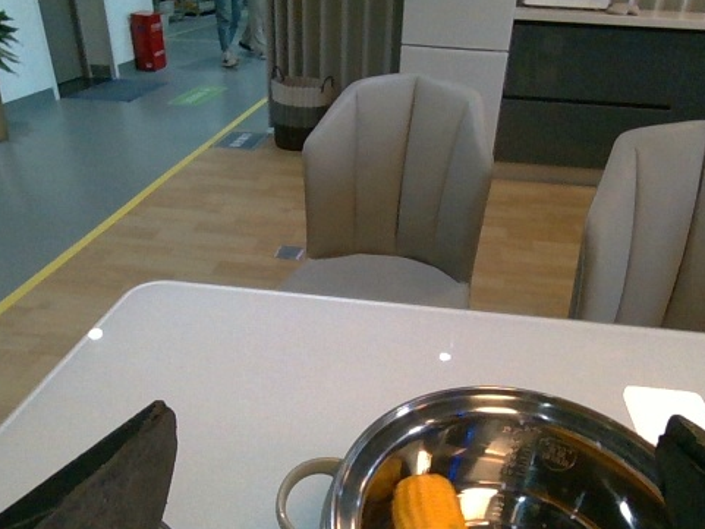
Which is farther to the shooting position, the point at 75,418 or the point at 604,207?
the point at 604,207

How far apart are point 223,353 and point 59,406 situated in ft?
0.621

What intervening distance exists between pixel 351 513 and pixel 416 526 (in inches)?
2.04

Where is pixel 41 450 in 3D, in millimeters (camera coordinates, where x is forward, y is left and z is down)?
(568, 307, 184)

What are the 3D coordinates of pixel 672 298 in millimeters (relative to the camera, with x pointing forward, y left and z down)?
(1116, -619, 65)

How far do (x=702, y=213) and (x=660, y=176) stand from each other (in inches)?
4.29

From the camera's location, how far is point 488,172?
50.82 inches

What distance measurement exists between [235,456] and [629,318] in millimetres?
866

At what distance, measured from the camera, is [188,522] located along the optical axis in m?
0.487

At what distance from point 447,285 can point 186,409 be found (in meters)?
0.914

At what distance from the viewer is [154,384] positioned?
2.179ft

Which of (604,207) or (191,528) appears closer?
(191,528)

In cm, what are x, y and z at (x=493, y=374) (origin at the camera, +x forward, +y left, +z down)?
(68.6, -16.7, 13.1)

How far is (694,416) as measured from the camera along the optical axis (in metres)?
0.627

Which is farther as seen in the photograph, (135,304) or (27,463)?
(135,304)

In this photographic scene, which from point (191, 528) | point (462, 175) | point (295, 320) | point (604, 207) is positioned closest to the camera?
point (191, 528)

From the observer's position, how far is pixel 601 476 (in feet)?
1.293

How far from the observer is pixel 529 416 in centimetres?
41.2

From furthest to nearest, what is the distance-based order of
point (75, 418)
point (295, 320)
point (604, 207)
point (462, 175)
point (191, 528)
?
point (462, 175) → point (604, 207) → point (295, 320) → point (75, 418) → point (191, 528)

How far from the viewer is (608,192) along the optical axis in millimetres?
1052

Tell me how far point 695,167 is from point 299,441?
2.880ft

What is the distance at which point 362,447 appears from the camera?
1.265 feet

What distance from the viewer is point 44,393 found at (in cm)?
64.8
